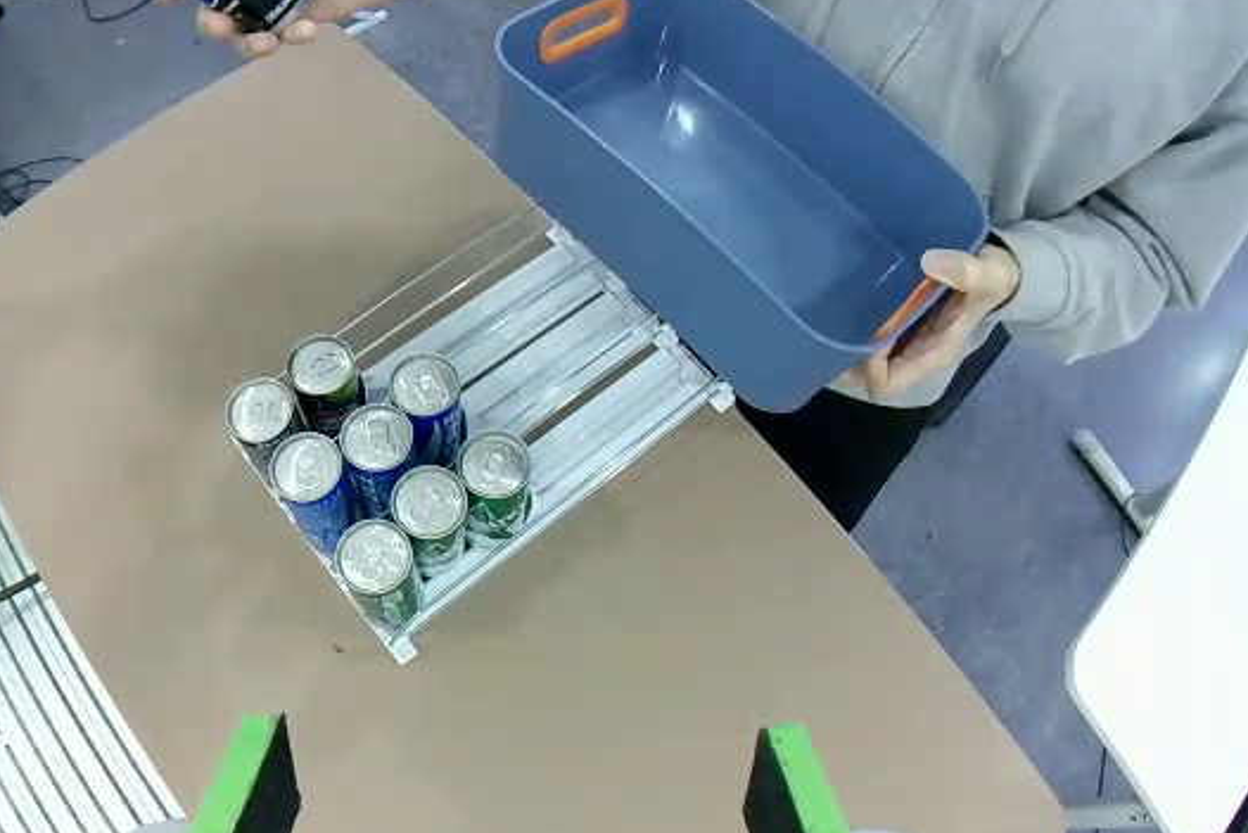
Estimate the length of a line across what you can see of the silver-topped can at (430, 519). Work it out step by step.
Physical span ≈ 4.5 cm
Edge pixels: (405, 532), (465, 502)
Span in pixels = √((465 - 405)² + (532 - 502)²) = 67 px
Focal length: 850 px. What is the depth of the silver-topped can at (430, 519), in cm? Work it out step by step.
Depth = focal length × physical span / span in pixels = 850 × 4.5 / 67 = 57.1 cm
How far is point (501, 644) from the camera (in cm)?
68.9
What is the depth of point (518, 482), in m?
0.584
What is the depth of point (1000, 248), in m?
0.479
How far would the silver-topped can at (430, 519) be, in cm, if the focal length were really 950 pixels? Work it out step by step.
Depth = focal length × physical span / span in pixels = 950 × 4.5 / 67 = 63.8 cm
